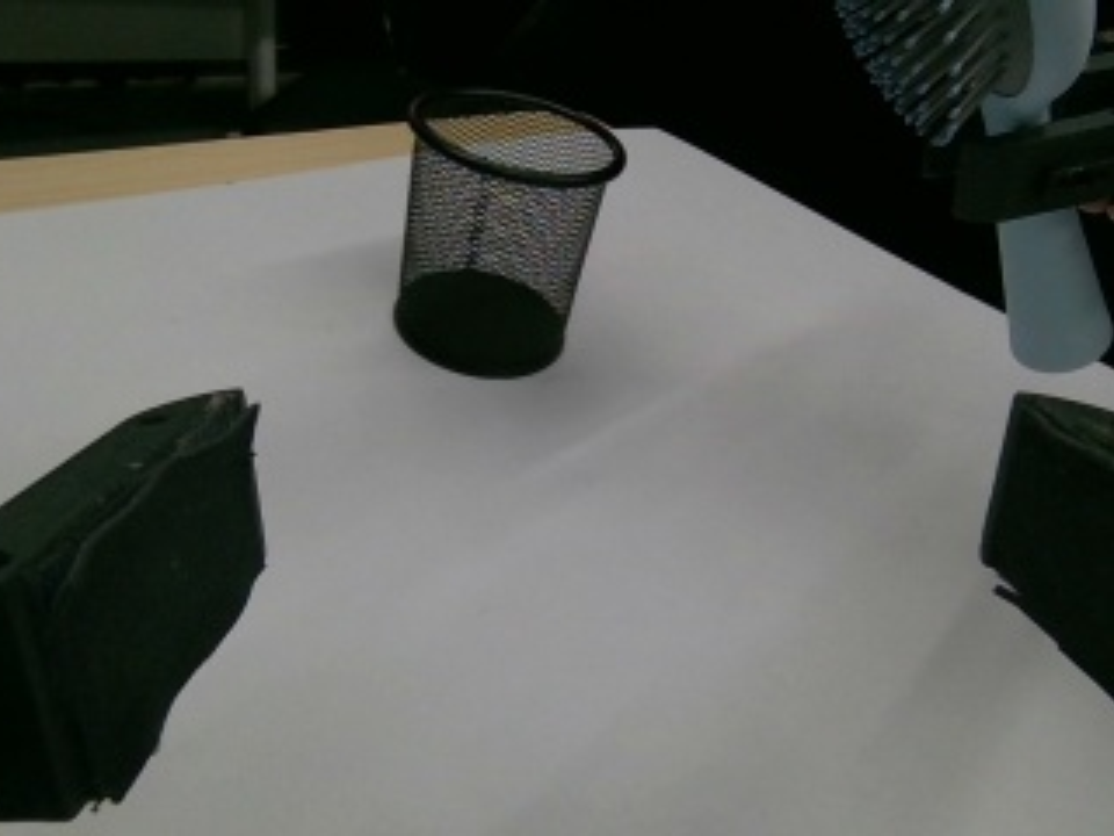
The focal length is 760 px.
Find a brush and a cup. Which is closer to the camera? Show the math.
Brush: at (966, 60), depth ≈ 17.1 cm
Cup: at (527, 210), depth ≈ 29.0 cm
Depths: 17.1 < 29.0
Answer: brush
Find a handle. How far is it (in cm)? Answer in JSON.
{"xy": [1060, 315], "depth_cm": 23.8}
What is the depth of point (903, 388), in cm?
42.5
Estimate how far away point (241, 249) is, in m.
0.373
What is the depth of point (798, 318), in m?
0.457
